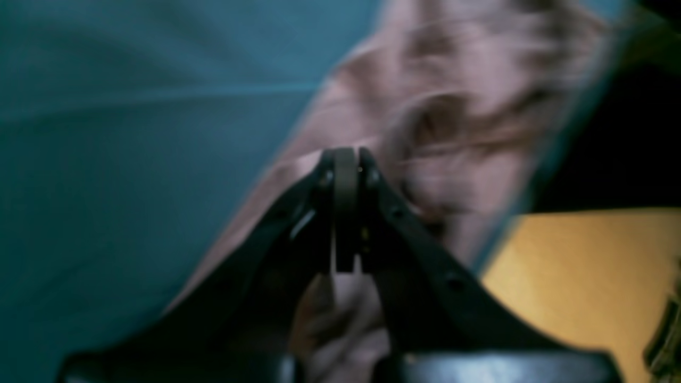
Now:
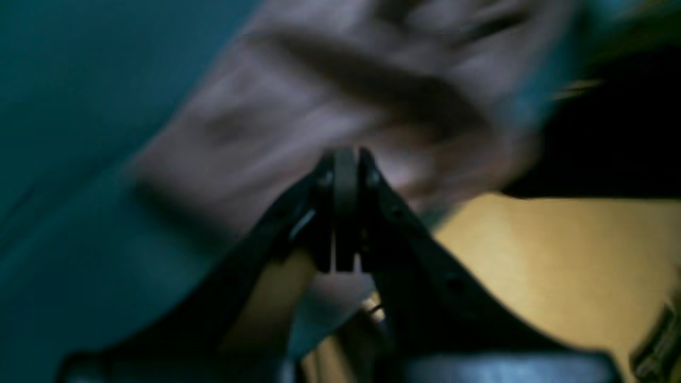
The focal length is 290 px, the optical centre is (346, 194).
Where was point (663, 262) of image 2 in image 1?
[662, 252]
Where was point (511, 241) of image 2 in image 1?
[513, 257]
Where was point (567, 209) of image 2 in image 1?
[561, 216]
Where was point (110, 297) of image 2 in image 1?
out of view
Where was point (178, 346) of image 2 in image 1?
on the gripper
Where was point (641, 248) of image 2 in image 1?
[638, 242]
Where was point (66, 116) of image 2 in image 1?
[104, 293]
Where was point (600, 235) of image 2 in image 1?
[597, 236]
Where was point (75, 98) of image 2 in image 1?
[110, 275]
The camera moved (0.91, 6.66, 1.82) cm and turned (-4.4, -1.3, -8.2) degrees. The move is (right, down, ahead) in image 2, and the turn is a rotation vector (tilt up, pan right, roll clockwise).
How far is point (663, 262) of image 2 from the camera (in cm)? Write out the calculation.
Match in image 1: (662, 252)
Lens distortion: too large to triangulate
Estimated depth: about 123.3 cm
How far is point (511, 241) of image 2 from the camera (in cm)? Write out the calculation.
Match in image 1: (513, 257)
Lens distortion: small
Without the rotation = (513, 257) rotated by (4.4, 1.3, 8.2) degrees = (510, 258)
Parallax in y = 258 - 241 = 17 px
Pixels from centre = 258 - 194 = 64 px
Depth = (focal length * move down - pixels from centre * move ahead) / parallax = (290 * 6.66 - 64 * 1.82) / 17 = (1931.4 - 116.48) / 17 = 1814.92 / 17 = 106.8 cm
